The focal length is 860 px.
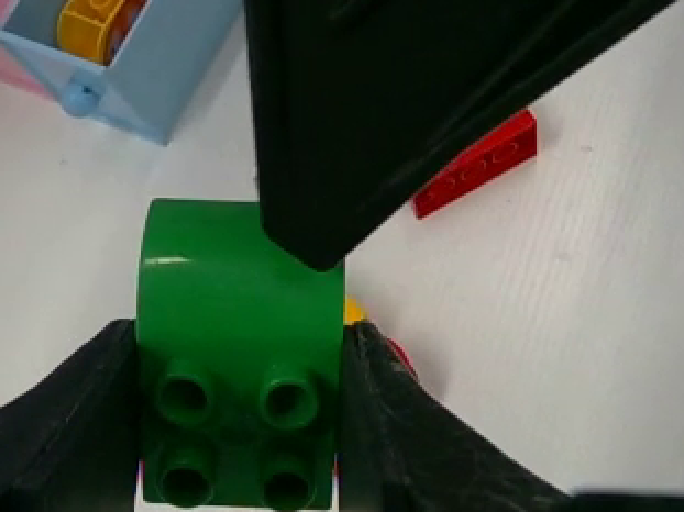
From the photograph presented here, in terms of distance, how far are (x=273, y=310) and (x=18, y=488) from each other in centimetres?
5.5

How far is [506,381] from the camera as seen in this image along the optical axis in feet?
1.225

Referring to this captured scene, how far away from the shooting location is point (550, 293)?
1.256 ft

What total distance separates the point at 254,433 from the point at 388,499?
0.192 ft

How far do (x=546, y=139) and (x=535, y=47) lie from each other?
0.315 m

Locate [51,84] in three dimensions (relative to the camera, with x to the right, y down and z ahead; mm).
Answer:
(-155, -91, 445)

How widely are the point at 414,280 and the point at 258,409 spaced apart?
0.270 m

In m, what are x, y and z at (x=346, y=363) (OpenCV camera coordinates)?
(0.000, 0.016, 0.127)

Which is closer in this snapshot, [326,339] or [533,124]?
[326,339]

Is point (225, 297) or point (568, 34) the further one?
point (225, 297)

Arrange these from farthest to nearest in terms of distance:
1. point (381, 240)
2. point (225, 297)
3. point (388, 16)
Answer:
point (381, 240) > point (225, 297) > point (388, 16)

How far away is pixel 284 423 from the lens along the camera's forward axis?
0.129 meters

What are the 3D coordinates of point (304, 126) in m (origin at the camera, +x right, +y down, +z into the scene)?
(-0.005, -0.016, 0.108)

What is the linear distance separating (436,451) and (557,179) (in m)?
0.326

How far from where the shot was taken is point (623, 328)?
372 mm

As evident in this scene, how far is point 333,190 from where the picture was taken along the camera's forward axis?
113mm

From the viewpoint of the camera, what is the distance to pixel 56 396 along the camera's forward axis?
10.5 centimetres

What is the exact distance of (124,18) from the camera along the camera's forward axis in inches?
17.15

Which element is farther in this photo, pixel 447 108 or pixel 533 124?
pixel 533 124

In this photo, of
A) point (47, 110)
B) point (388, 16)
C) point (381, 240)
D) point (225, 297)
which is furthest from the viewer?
point (47, 110)

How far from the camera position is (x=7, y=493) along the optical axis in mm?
75

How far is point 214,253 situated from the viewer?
12.8cm

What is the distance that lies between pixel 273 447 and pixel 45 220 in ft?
1.152
